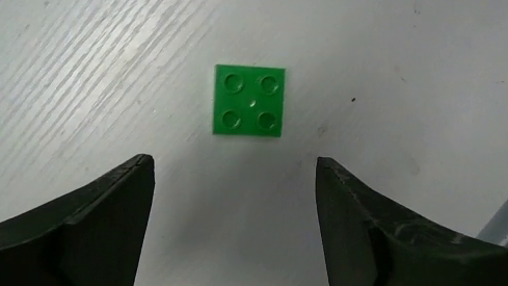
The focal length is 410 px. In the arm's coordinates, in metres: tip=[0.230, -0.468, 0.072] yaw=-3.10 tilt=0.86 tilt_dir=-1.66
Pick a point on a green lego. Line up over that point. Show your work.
Green lego: at (247, 93)
Going straight down, the gripper lands at: (222, 148)
Offset right in the image ~ 0.010 m
Offset up in the image ~ 0.027 m
Image right, in the arm's axes = (cos(yaw), sin(yaw)) = (cos(-3.10), sin(-3.10)) = (-0.999, -0.042)
Image up, in the arm's axes = (-sin(yaw), cos(yaw)) = (0.042, -0.999)
Move = offset right * image right + offset up * image up = 0.010 * (-0.999, -0.042) + 0.027 * (0.042, -0.999) = (-0.009, -0.027) m
New position = tip + move = (0.230, -0.468) + (-0.009, -0.027) = (0.221, -0.495) m
Length of the move = sqrt((-0.009)**2 + (-0.027)**2) = 0.028 m
Lined up to begin with (within 0.02 m)? 0.028 >= 0.02, so no
